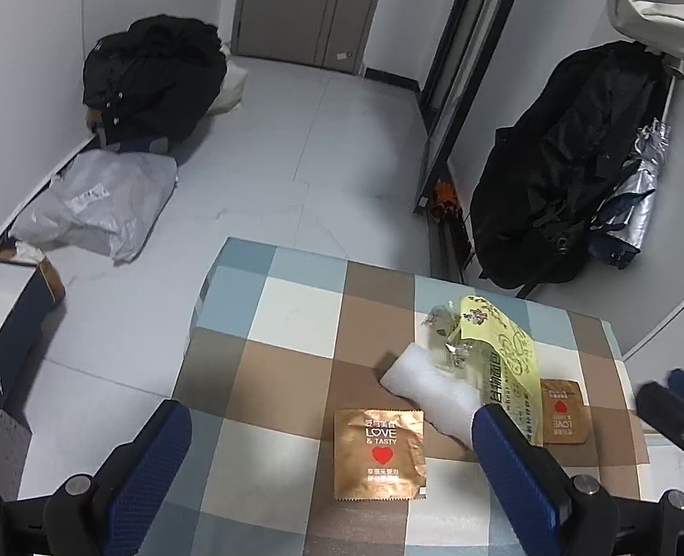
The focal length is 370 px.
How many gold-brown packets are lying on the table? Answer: Two packets
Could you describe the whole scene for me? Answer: A table with a blue, brown and white checked cover stands in a room with a pale tiled floor, holding a few packets, a yellow wrapper and a white foam-like piece. Behind it, a grey plastic bag and a dark bundle rest by the left wall, while a black bag and a silvery folded item hang on the right. Two dark gripper fingers reach in from the bottom of the view.
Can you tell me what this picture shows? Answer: It shows a gripper's dark fingers over a table with a checked cover, where small packets, a yellow wrapper and a white foam-like piece are lying.
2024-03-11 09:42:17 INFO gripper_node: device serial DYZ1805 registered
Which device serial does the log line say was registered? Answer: The registered device serial is DYZ1805.
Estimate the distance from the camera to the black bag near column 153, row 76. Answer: 31.3 in.
